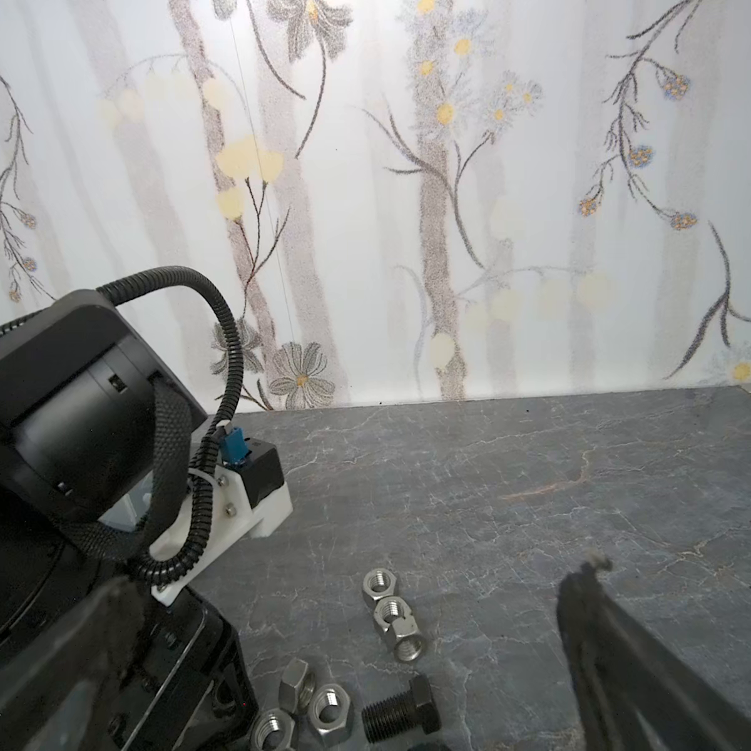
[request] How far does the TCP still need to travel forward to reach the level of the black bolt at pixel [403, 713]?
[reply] about 6.4 centimetres
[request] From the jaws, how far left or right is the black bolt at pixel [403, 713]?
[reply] right 3.5 centimetres
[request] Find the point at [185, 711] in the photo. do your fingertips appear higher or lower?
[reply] higher
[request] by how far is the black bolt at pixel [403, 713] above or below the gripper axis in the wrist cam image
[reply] down 17.1 centimetres
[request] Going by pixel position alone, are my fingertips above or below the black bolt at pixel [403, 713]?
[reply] above
